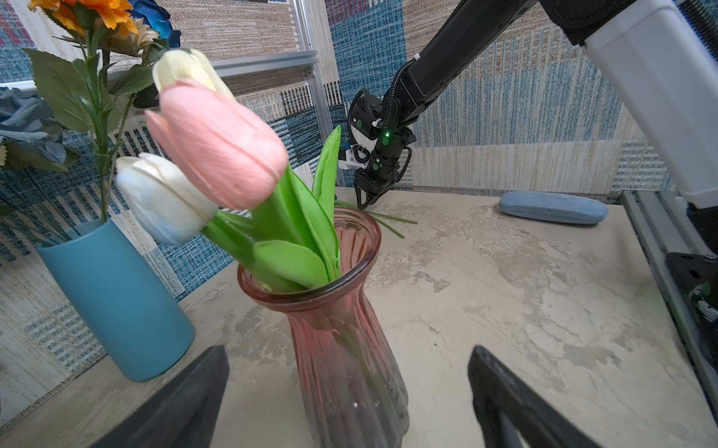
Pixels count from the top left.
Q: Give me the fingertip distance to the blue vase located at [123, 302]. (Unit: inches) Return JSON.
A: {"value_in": 14.7}
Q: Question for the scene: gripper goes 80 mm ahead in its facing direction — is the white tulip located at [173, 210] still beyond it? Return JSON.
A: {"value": false}
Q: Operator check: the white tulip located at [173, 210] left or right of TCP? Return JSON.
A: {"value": "left"}
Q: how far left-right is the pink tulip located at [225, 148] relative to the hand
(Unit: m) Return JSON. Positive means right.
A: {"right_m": -0.037}
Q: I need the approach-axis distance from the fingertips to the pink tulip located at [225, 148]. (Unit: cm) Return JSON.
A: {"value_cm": 2.0}
